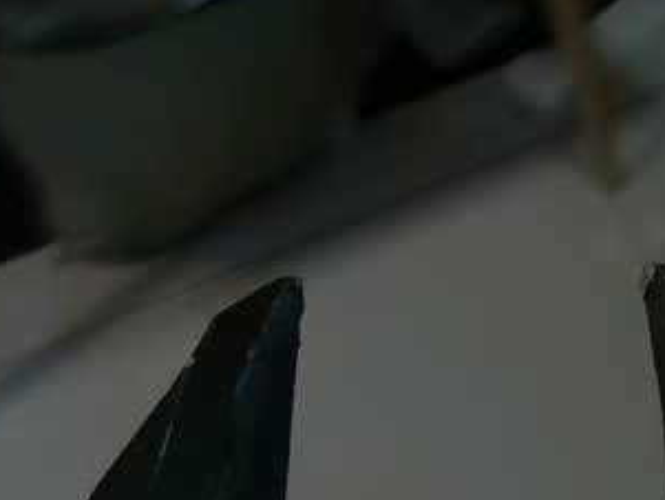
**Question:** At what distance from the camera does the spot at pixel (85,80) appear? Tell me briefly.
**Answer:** Seen from the camera, the spot at pixel (85,80) lies at a depth of 92.8 centimeters.

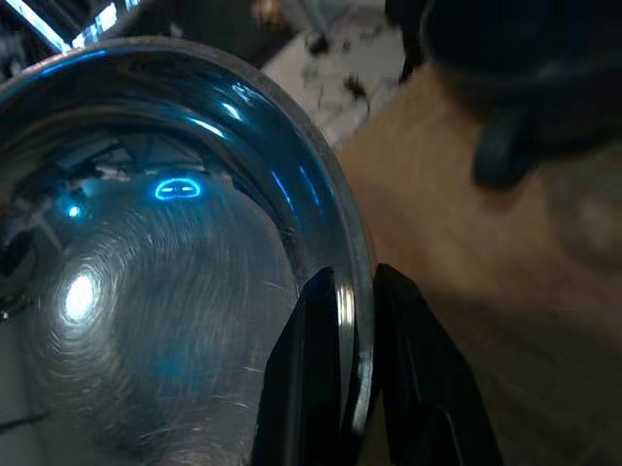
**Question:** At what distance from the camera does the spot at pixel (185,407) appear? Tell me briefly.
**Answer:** Seen from the camera, the spot at pixel (185,407) lies at a depth of 12.4 centimeters.

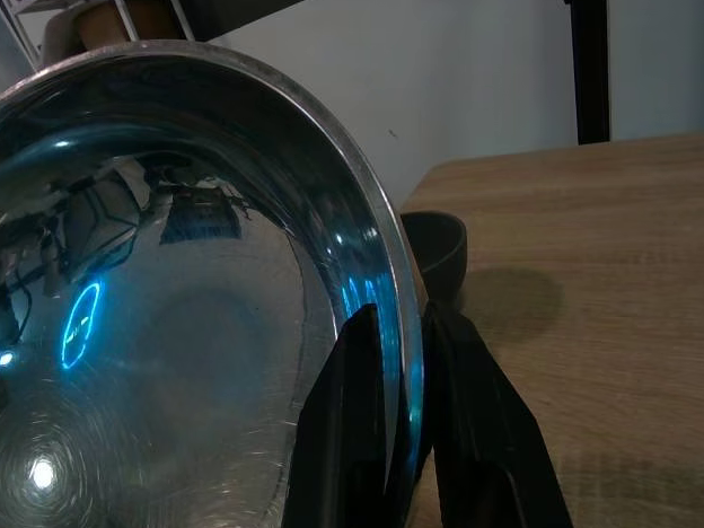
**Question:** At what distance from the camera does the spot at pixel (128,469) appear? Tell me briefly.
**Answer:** Seen from the camera, the spot at pixel (128,469) lies at a depth of 13.1 centimeters.

